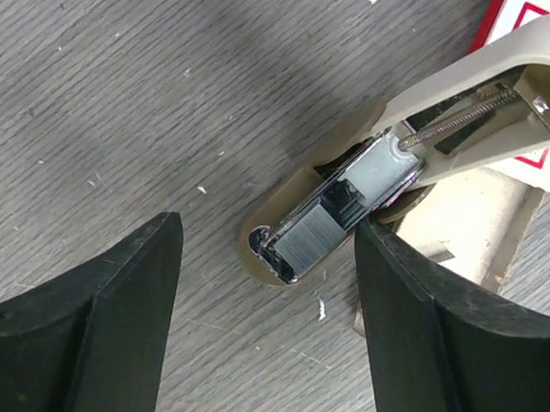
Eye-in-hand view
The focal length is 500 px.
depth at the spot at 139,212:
6.3 inches
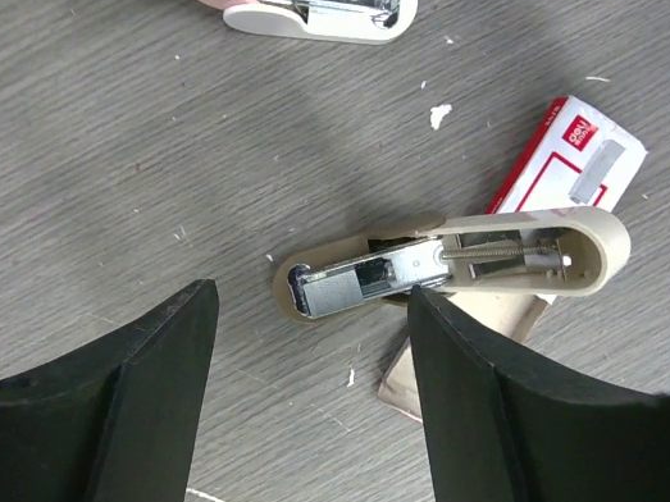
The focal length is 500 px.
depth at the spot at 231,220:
7.2 inches
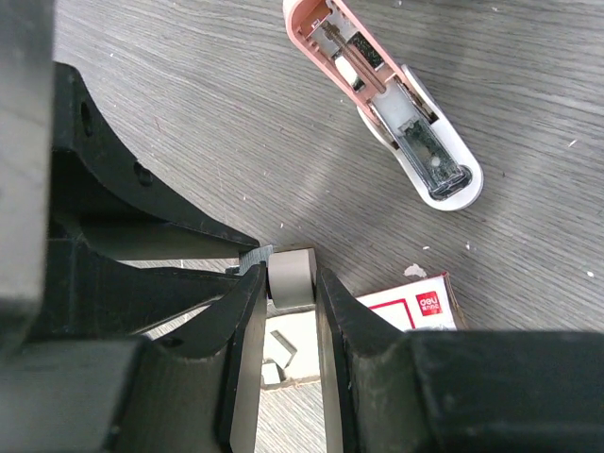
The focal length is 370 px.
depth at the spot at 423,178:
6.4 inches
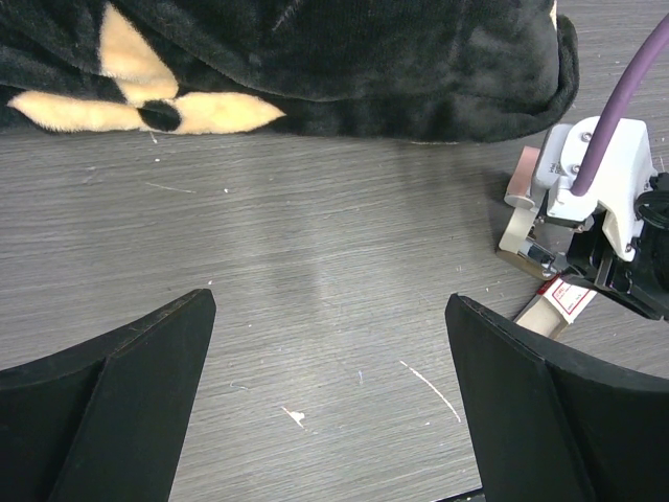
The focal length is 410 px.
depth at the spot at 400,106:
12.0 inches
